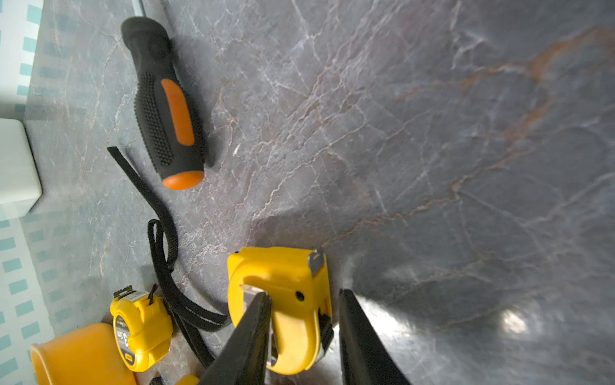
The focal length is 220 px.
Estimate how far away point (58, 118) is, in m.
0.293
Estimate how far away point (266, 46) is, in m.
0.106
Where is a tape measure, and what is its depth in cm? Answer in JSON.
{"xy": [142, 318], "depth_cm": 17.8}
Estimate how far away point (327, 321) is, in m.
0.101
